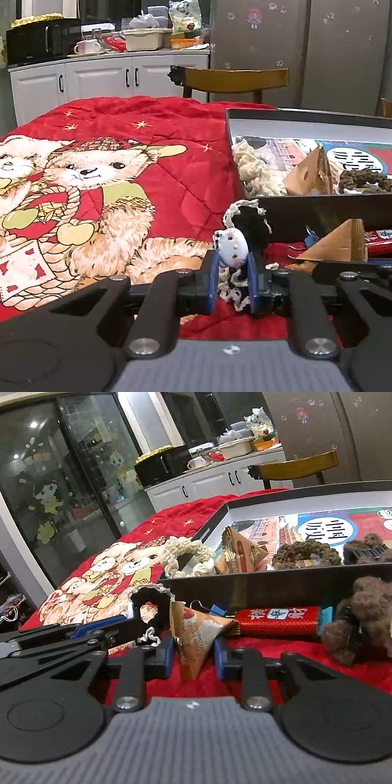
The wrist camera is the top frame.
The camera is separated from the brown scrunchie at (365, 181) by 25.7 centimeters.
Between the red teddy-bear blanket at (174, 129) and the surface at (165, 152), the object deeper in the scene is the red teddy-bear blanket at (174, 129).
